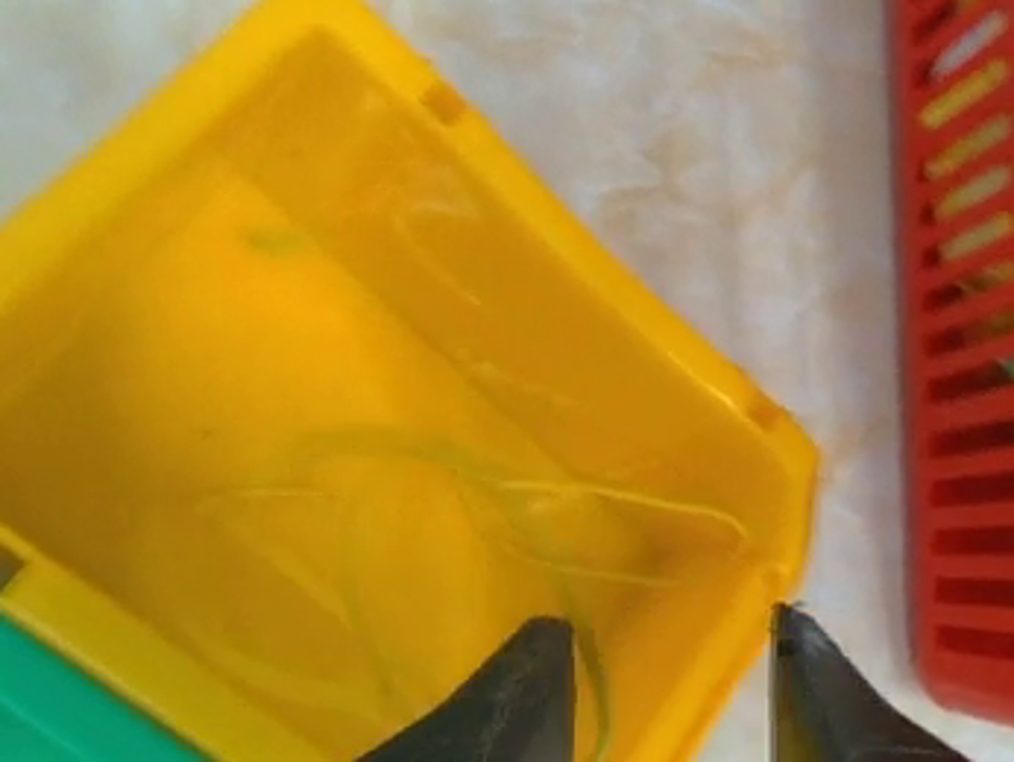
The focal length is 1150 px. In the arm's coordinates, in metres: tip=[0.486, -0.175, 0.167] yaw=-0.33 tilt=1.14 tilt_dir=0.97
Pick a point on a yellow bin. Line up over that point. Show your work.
Yellow bin: pixel (297, 402)
Where the gripper would land: (375, 674)
Error right in the picture ~ -0.022 m
Error up in the picture ~ 0.062 m
Picture right, in the arm's axes = (cos(yaw), sin(yaw)) = (cos(-0.33), sin(-0.33)) = (0.946, -0.324)
Picture up, in the arm's axes = (-sin(yaw), cos(yaw)) = (0.324, 0.946)
Move = error right * picture right + error up * picture up = -0.022 * (0.946, -0.324) + 0.062 * (0.324, 0.946) = (-0.001, 0.066) m
Target = tip + move = (0.486, -0.175) + (-0.001, 0.066) = (0.485, -0.109) m
Length of the move = sqrt((-0.001)**2 + 0.066**2) = 0.066 m
Lined up before moving (within 0.02 m)? 0.066 >= 0.02, so no
